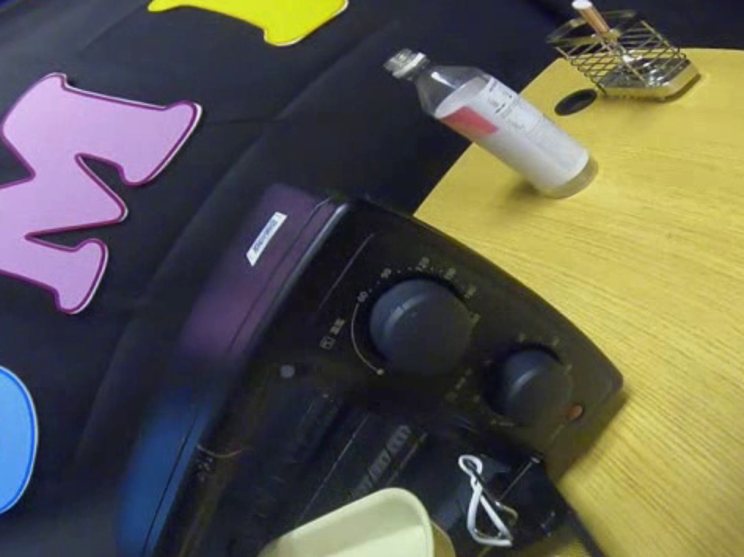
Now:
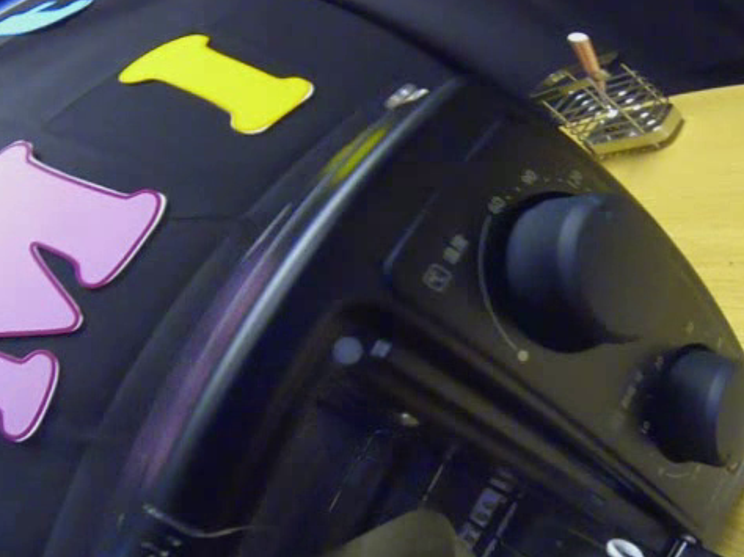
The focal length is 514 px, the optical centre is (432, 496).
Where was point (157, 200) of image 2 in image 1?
[193, 109]
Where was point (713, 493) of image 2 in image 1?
[553, 433]
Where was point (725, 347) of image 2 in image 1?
[563, 343]
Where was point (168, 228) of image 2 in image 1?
[205, 131]
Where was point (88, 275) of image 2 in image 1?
[131, 175]
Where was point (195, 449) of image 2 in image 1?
[220, 422]
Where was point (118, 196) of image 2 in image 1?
[155, 109]
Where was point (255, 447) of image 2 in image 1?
[247, 420]
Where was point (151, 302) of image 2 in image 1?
[192, 190]
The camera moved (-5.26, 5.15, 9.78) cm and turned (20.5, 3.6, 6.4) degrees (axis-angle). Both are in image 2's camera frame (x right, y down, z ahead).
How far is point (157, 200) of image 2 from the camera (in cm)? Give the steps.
In image 1: (193, 109)
Lens distortion: too large to triangulate
Depth ≈ 48.9 cm
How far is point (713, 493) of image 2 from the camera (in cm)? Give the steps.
In image 1: (553, 433)
Lens distortion: too large to triangulate
Depth ≈ 15.7 cm
